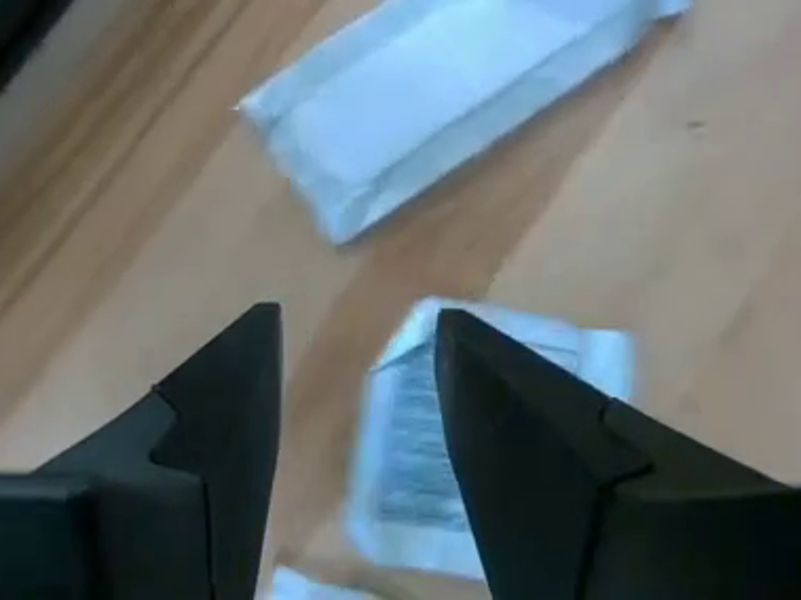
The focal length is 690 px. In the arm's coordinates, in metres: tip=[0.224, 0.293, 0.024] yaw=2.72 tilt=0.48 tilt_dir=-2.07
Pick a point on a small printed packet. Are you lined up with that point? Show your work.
Small printed packet: at (413, 455)
Spot straight below the gripper: (362, 341)
Gap right in the picture ≈ 0.009 m
Gap up in the picture ≈ -0.021 m
Picture right, in the arm's axes = (cos(yaw), sin(yaw)) = (cos(2.72), sin(2.72)) = (-0.912, 0.409)
Picture up, in the arm's axes = (-sin(yaw), cos(yaw)) = (-0.409, -0.912)
Move = gap right * picture right + gap up * picture up = 0.009 * (-0.912, 0.409) + (-0.021) * (-0.409, -0.912) = (0.000, 0.023) m
New position = tip + move = (0.224, 0.293) + (0.000, 0.023) = (0.224, 0.316) m
Distance to move = sqrt(0.000^2 + 0.023^2) = 0.023 m
Lined up (within 0.02 m)? 0.023 >= 0.02, so no
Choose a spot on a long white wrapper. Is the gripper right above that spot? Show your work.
Long white wrapper: at (476, 51)
Spot straight below the gripper: (362, 341)
Gap right in the picture ≈ 0.021 m
Gap up in the picture ≈ 0.053 m
Picture right, in the arm's axes = (cos(yaw), sin(yaw)) = (cos(2.72), sin(2.72)) = (-0.912, 0.409)
Picture up, in the arm's axes = (-sin(yaw), cos(yaw)) = (-0.409, -0.912)
Move = gap right * picture right + gap up * picture up = 0.021 * (-0.912, 0.409) + 0.053 * (-0.409, -0.912) = (-0.041, -0.040) m
New position = tip + move = (0.224, 0.293) + (-0.041, -0.040) = (0.183, 0.253) m
Distance to move = sqrt((-0.041)^2 + (-0.040)^2) = 0.057 m
Lined up (within 0.02 m)? 0.057 >= 0.02, so no
